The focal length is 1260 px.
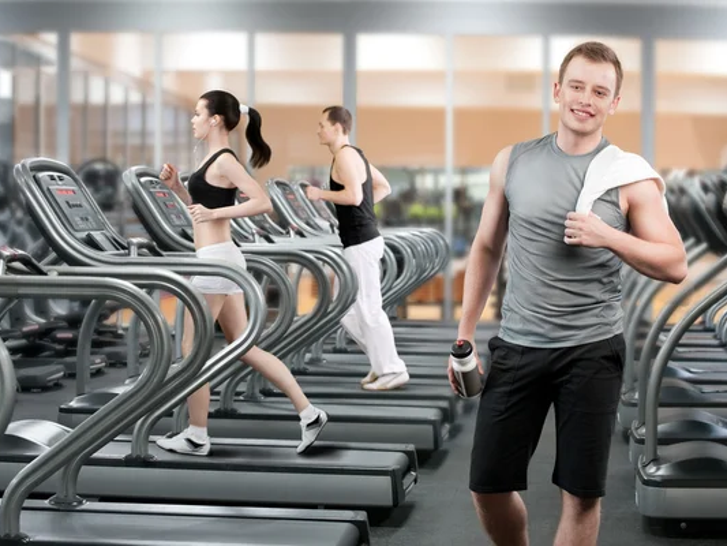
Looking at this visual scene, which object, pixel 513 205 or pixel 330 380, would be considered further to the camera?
pixel 330 380

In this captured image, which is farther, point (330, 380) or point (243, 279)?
point (330, 380)

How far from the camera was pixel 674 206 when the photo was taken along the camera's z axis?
24.7ft

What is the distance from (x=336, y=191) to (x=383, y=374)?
0.92 m

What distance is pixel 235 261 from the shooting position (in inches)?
177

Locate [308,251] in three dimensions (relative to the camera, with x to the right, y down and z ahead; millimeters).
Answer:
(-232, -90, 5359)

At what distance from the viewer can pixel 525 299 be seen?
2686 mm

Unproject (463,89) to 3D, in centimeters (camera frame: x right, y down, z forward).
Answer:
(95, -176, 1206)

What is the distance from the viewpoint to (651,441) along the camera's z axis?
165 inches

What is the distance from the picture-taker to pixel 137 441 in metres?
4.41

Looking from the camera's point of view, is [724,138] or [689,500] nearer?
[689,500]

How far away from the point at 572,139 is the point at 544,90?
31.5 ft

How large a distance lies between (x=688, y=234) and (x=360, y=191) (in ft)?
8.77

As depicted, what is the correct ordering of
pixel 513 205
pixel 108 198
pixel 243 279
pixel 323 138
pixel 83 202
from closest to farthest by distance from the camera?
pixel 513 205, pixel 243 279, pixel 83 202, pixel 323 138, pixel 108 198

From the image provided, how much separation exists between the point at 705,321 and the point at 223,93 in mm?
5968

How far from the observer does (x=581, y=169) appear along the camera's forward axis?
2620 mm

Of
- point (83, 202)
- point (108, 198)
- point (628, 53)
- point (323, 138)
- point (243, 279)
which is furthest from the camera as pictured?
point (628, 53)

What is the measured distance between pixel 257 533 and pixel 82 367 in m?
2.53

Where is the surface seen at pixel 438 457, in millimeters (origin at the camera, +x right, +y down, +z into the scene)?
(324, 797, 5434)

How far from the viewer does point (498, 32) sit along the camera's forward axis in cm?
1195

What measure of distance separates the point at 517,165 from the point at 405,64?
9.52m

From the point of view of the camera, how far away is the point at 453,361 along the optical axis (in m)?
2.68

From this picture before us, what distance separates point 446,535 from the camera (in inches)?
161
